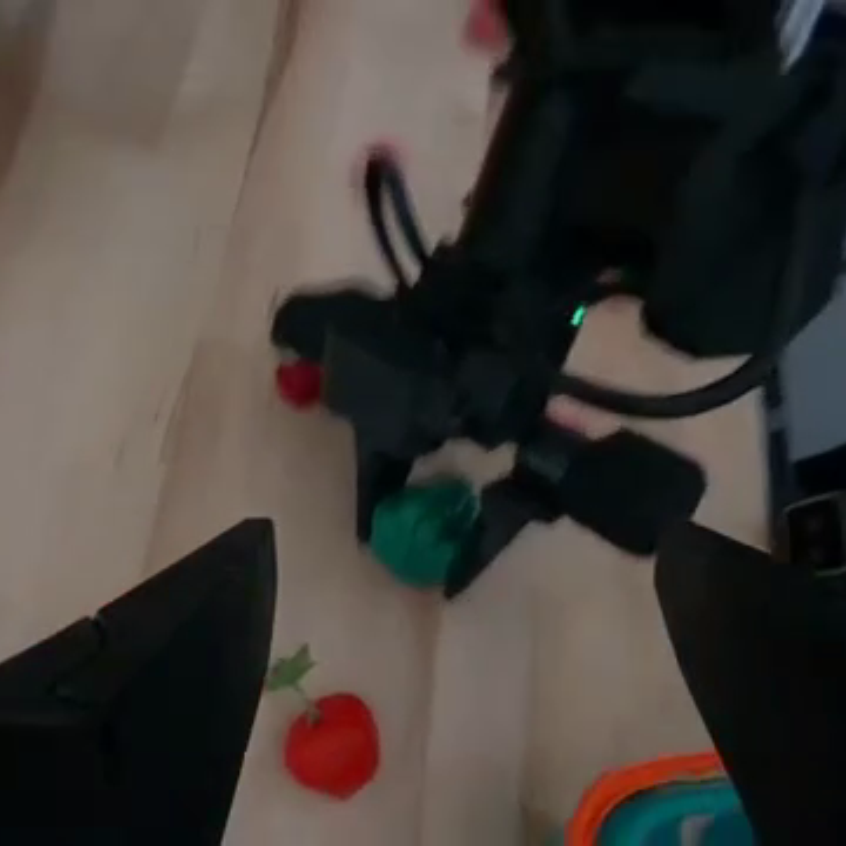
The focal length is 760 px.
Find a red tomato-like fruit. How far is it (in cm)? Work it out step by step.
Pixel: (330, 741)
Endpoints: (301, 783), (371, 713)
Size in the image = √((371 − 301)² + (783 − 713)²) = 99 px
Actual size ≈ 3.8 cm
Distance = focal length × actual size ÷ size in the image = 760 × 3.8 ÷ 99 = 29.2 cm
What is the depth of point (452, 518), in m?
0.333
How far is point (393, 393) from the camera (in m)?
0.243
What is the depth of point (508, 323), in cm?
26.2
